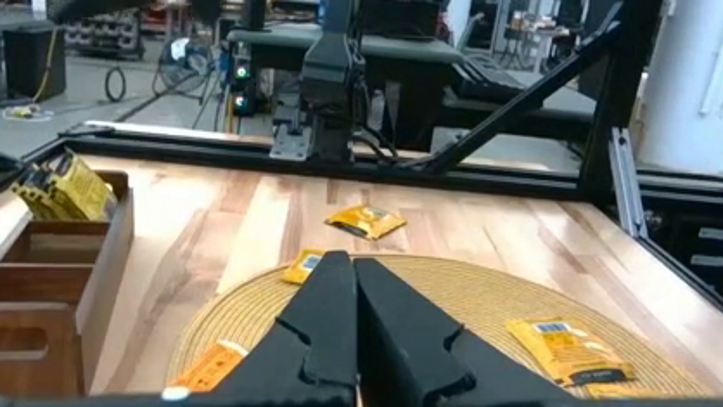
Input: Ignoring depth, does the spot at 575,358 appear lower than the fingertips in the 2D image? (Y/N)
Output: Y
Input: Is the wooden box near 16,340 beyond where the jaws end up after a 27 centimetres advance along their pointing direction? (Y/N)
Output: N
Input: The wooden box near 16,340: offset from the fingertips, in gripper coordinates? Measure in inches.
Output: 7.0 inches left, 5.5 inches down and 6.8 inches forward
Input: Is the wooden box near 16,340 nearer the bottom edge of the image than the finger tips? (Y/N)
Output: Y
